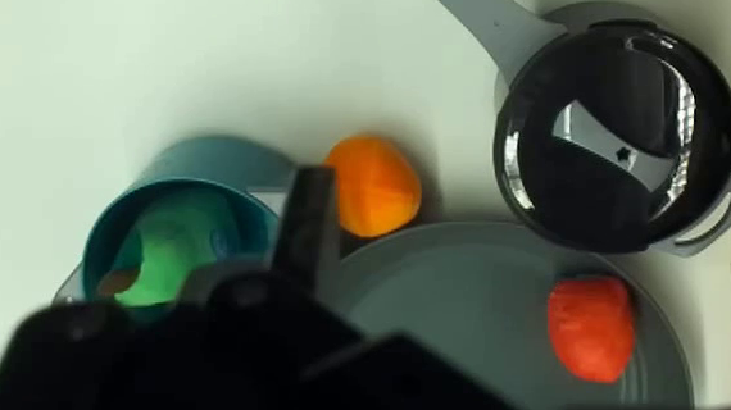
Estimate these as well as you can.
Tell me if the red plushie at (591, 314) would slide into a 6 cm opening without touching the sides. (Y/N)
=> Y
